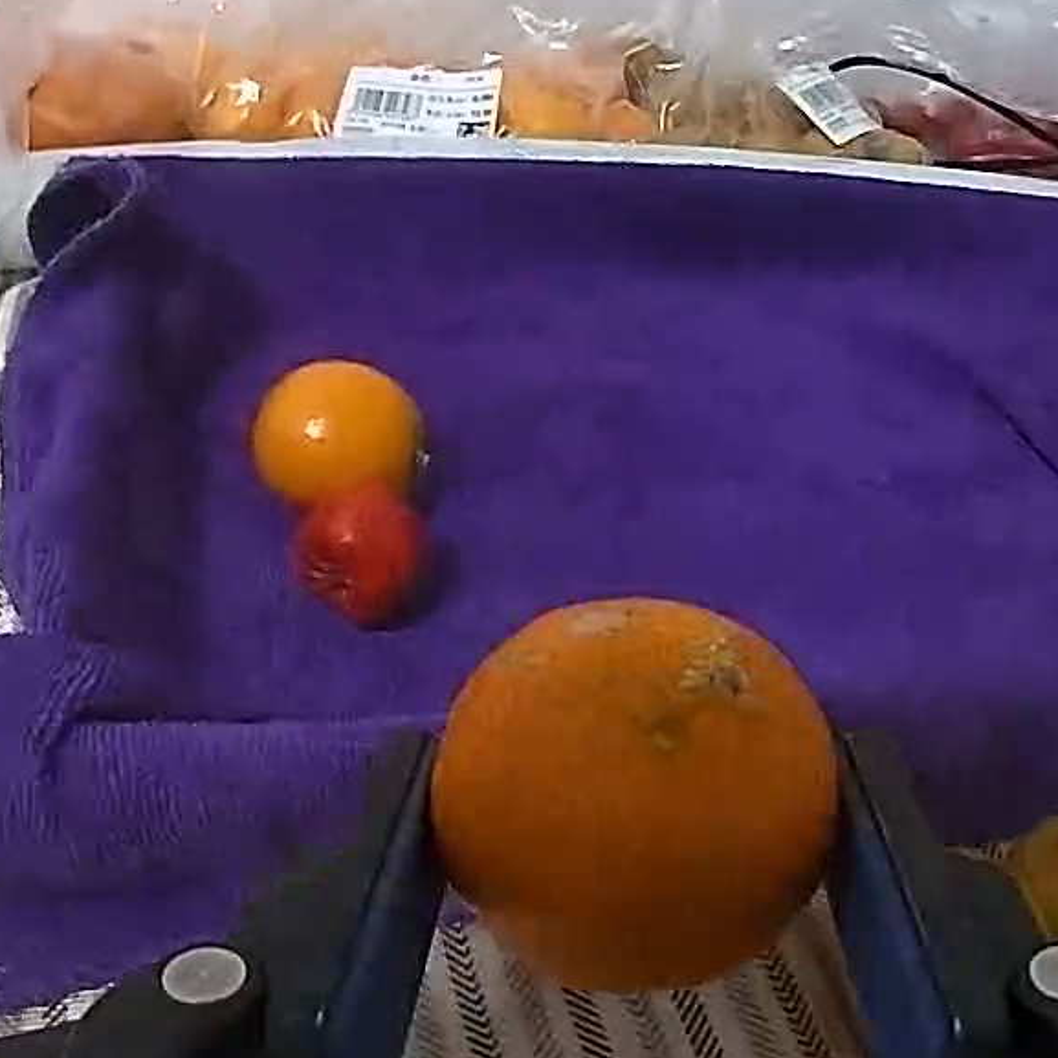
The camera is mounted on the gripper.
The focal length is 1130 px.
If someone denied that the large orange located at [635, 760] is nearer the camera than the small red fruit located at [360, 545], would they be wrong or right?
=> wrong
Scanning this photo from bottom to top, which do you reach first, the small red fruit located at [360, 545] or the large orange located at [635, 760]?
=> the large orange
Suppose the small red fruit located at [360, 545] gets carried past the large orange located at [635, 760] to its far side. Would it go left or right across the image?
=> right
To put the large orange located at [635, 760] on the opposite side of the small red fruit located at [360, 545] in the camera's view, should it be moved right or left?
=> left
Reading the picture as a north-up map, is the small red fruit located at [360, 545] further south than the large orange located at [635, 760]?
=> no
